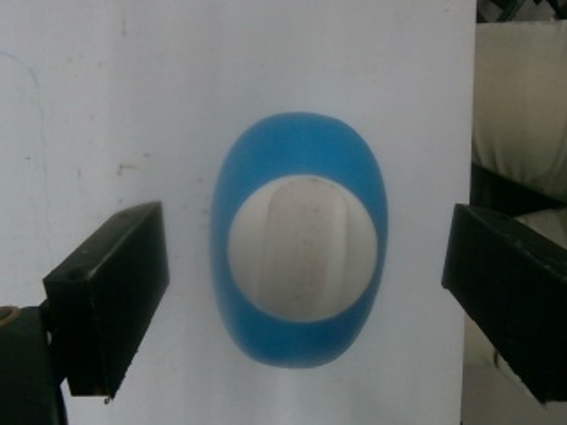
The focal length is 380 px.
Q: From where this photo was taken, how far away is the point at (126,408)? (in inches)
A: around 11.1 in
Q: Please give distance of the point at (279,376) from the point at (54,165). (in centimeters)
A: around 22.2 cm
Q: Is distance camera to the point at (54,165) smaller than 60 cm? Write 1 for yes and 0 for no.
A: 1
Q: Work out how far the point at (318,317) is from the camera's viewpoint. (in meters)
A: around 0.085 m
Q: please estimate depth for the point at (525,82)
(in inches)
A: around 15.0 in
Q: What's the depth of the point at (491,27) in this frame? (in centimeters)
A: around 40.3 cm
